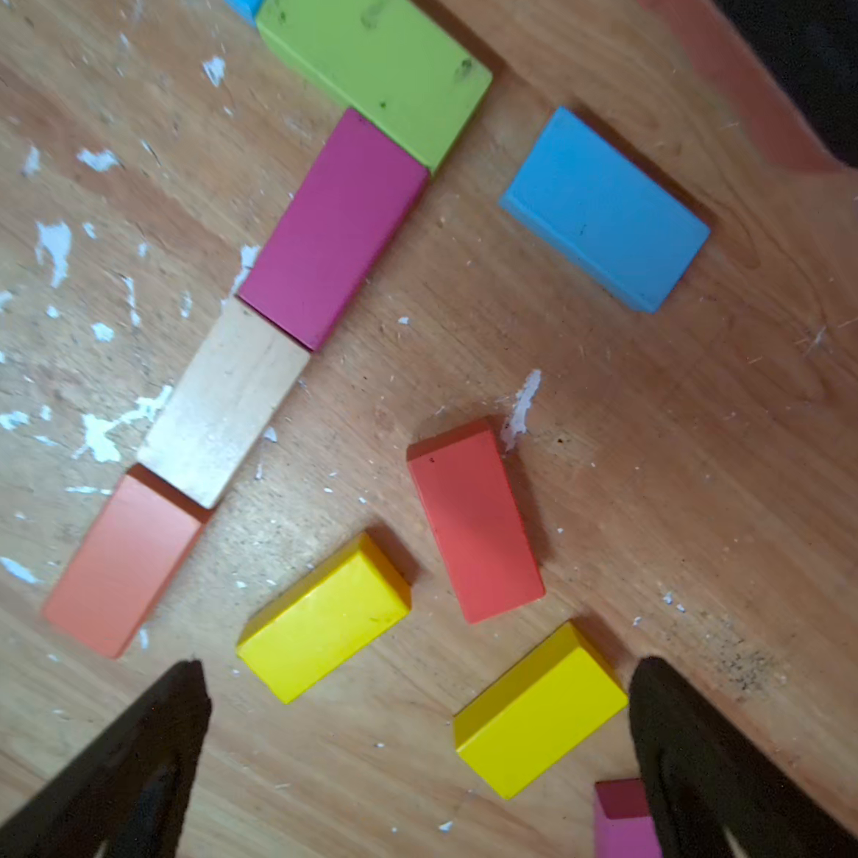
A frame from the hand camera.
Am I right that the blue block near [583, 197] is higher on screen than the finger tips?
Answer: yes
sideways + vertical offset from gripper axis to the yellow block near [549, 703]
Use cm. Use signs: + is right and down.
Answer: (4.7, 8.5)
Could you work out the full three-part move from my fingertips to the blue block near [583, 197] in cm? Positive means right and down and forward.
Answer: (4.8, -7.4, 9.7)
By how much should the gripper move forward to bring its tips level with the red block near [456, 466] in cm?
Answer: 7.5
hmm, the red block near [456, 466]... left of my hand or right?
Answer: right
